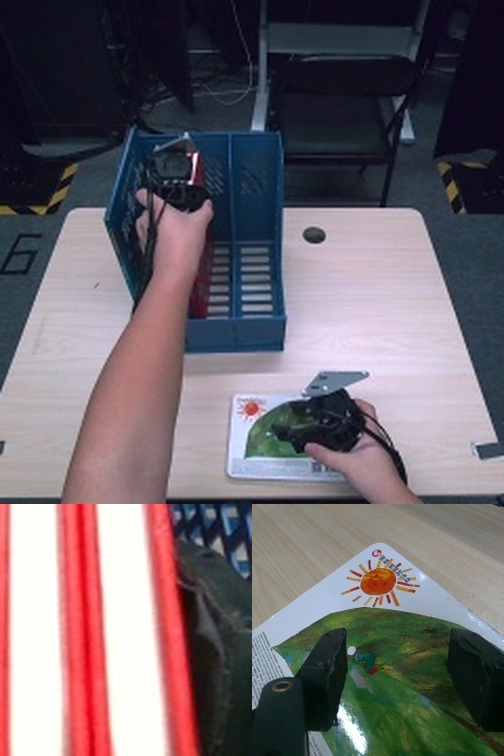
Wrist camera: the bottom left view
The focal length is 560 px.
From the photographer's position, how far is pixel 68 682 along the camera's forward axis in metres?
0.072

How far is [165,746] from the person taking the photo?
7.3 centimetres

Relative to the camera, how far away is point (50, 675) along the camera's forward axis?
7.2 centimetres

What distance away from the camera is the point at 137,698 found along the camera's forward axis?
0.073m

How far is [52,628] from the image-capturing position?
0.239 feet
